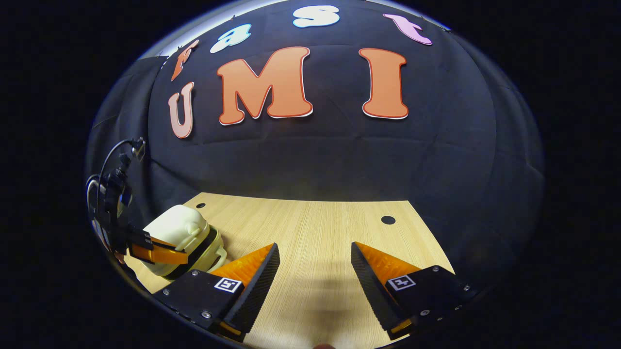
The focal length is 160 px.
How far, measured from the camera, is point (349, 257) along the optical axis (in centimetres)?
35.7

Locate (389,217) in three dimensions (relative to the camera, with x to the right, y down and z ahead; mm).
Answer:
(274, 155, 490)

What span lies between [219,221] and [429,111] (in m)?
0.879

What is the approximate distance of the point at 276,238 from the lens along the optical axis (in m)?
0.443

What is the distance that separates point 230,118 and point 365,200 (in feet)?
2.046

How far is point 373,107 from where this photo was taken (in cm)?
38.8

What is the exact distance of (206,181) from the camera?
2.101ft

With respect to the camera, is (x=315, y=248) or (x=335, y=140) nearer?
(x=315, y=248)

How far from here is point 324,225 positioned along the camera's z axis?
0.490 meters

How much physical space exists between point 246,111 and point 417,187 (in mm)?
700

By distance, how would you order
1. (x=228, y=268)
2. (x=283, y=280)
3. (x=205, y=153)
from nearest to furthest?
(x=228, y=268)
(x=283, y=280)
(x=205, y=153)

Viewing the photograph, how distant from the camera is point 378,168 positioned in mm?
497

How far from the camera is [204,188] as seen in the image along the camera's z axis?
67.2 cm

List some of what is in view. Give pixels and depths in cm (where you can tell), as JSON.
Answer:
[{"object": "wooden table", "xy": [315, 228], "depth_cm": 48.1}, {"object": "suitcase", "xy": [182, 240]}]

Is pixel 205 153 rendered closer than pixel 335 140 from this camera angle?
No

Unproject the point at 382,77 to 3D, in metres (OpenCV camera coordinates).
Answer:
(0.206, -0.341, 0.331)

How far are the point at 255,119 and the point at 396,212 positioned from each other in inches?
24.70

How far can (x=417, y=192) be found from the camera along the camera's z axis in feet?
1.699
